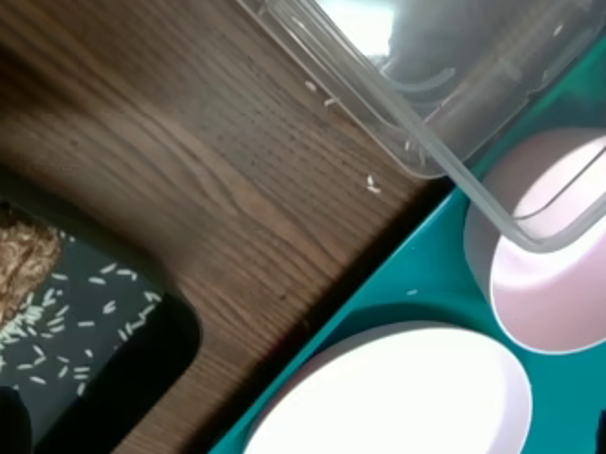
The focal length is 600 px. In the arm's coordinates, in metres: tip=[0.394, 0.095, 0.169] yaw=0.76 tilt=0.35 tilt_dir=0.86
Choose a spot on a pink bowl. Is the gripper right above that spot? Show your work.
Pink bowl: pixel (572, 293)
Where the gripper would land: (170, 128)
Offset right in the image ≈ 0.209 m
Offset up in the image ≈ -0.107 m
Image right, in the arm's axes = (cos(yaw), sin(yaw)) = (cos(0.76), sin(0.76)) = (0.725, 0.689)
Image up, in the arm's axes = (-sin(yaw), cos(yaw)) = (-0.689, 0.725)
Move = offset right * image right + offset up * image up = 0.209 * (0.725, 0.689) + (-0.107) * (-0.689, 0.725) = (0.225, 0.066) m
Goal = tip + move = (0.394, 0.095) + (0.225, 0.066) = (0.619, 0.161) m
Distance to move = sqrt(0.225^2 + 0.066^2) = 0.234 m
Lined up (within 0.02 m)? 0.234 >= 0.02, so no
